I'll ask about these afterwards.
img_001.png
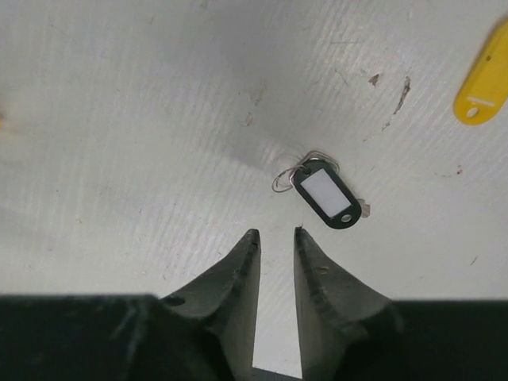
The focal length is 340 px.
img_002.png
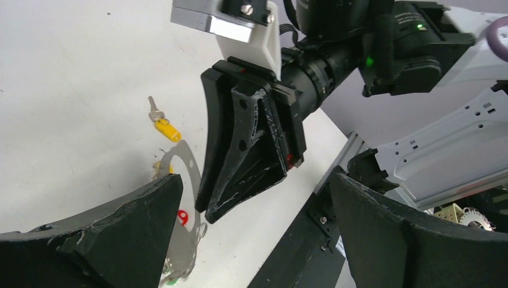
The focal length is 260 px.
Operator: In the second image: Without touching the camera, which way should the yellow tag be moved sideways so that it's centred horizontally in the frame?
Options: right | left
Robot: right
